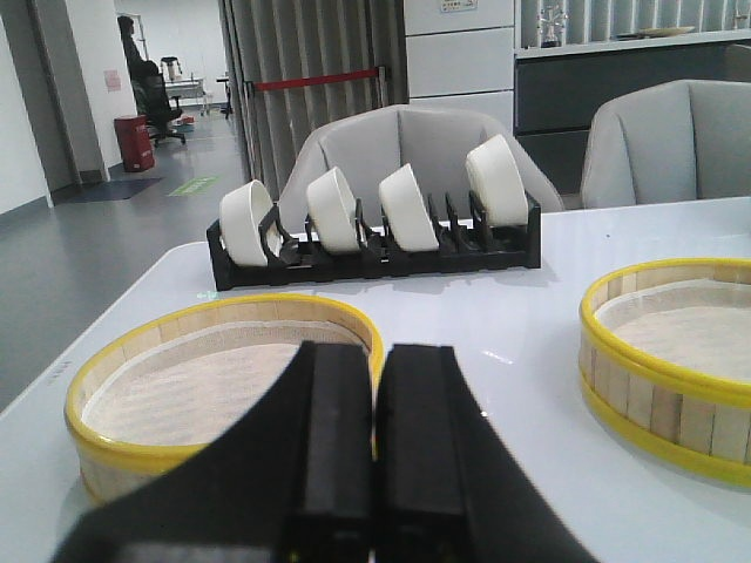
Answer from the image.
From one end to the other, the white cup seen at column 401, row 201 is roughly 0.10 metres.
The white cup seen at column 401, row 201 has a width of 0.05 metres.
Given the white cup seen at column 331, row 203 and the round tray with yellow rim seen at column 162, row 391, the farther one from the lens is the white cup.
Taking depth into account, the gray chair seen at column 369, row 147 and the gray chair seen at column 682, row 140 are 0.58 metres apart.
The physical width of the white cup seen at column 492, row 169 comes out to 0.06 metres.
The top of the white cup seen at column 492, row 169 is 0.14 metres above the table.
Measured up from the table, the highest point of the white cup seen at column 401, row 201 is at 0.12 metres.
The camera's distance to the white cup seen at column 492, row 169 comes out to 0.68 metres.
